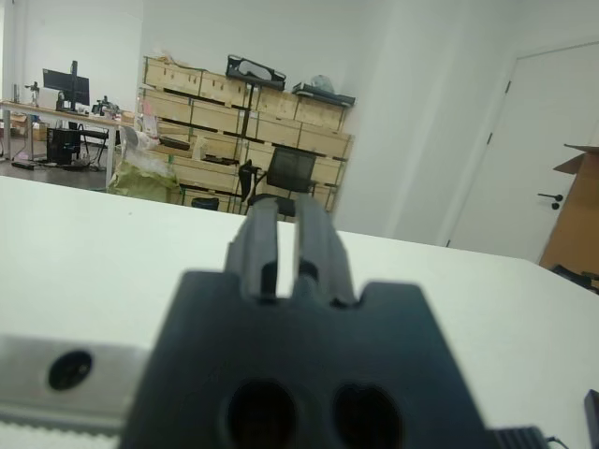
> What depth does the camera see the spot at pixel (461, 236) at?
The depth is 2.26 m.
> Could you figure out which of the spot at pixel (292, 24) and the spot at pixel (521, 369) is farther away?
The spot at pixel (292, 24) is further away.
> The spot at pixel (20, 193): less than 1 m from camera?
yes
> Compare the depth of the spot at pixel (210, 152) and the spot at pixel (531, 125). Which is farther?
That's the spot at pixel (210, 152).
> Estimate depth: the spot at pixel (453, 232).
Around 2.35 m.
